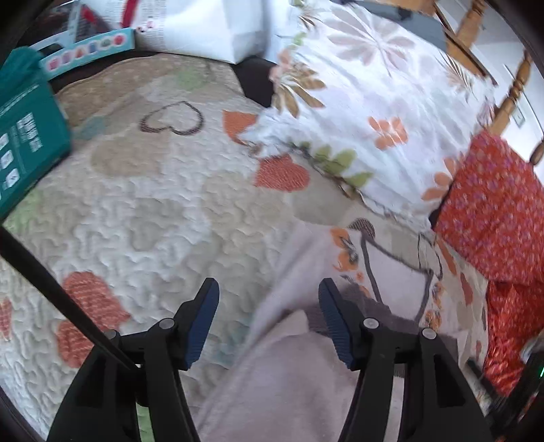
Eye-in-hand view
From the camera's point of view, which is nearer: the surface at 383,331 or the surface at 316,156? Format: JSON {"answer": "surface at 383,331"}
What's the depth of the surface at 371,333 in this frame, in cm? Format: JSON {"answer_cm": 6.7}
From the camera's point of view, which is nearer: the surface at 292,132 or the surface at 355,343? Format: JSON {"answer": "surface at 355,343"}
Tell me how far into the scene the surface at 339,96 sits, measured from the camera. Give it in cm. Format: JSON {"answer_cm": 28.2}
